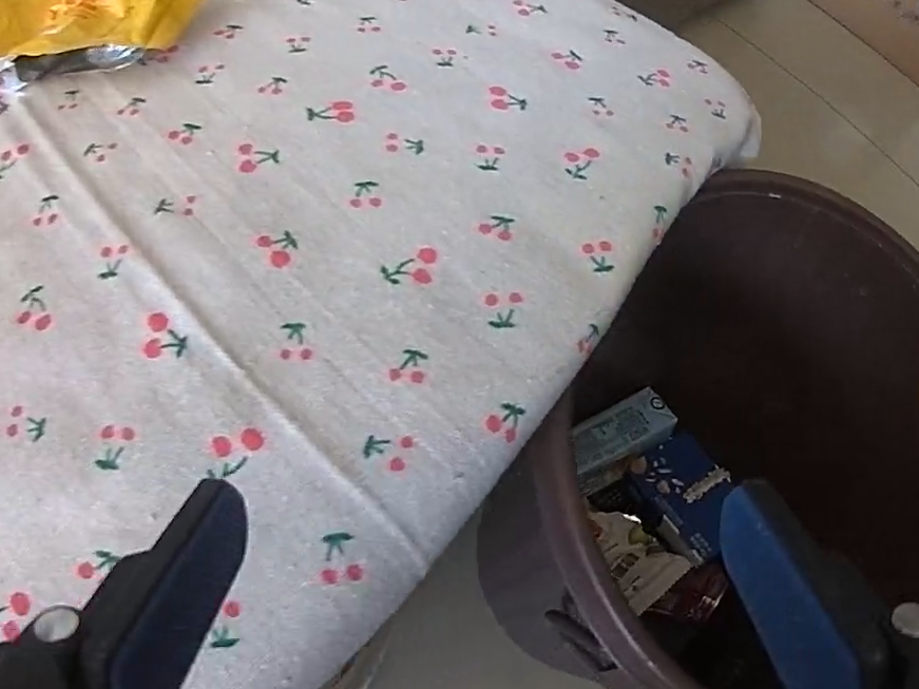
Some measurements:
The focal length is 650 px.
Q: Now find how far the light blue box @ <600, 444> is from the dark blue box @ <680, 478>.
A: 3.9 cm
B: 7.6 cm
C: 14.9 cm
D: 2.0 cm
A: B: 7.6 cm
